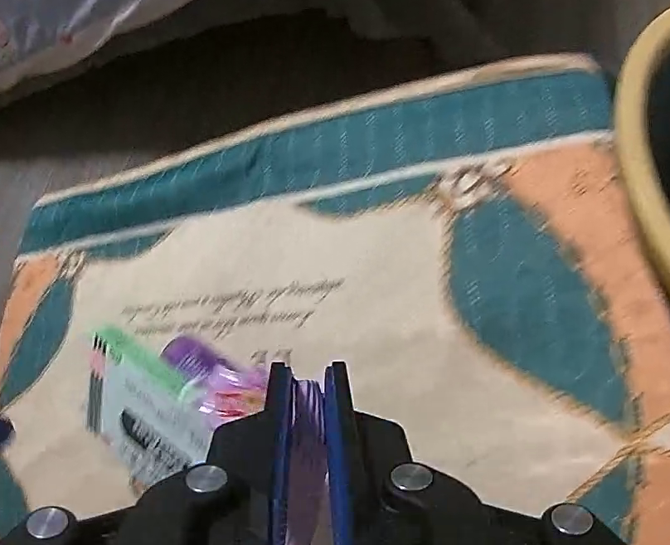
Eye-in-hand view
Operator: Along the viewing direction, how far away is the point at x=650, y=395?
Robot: 196 mm.
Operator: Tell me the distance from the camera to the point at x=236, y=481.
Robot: 79 mm.
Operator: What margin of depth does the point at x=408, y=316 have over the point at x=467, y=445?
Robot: 37 mm.
